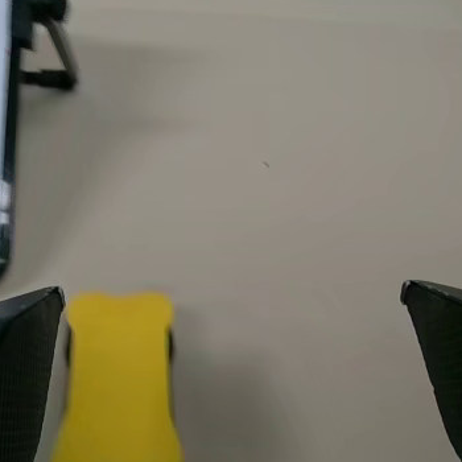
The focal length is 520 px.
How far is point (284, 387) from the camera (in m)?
0.185
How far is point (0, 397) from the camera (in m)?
0.072
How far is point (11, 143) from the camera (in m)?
0.218
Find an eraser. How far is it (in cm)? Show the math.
Location: (115, 397)
Edges: (65, 407), (173, 407)
Apparent size = 173 - 65 = 108 px
Physical size: about 3.3 cm
Distance = focal length * physical size / apparent size = 520 * 3.3 / 108 = 15.9 cm
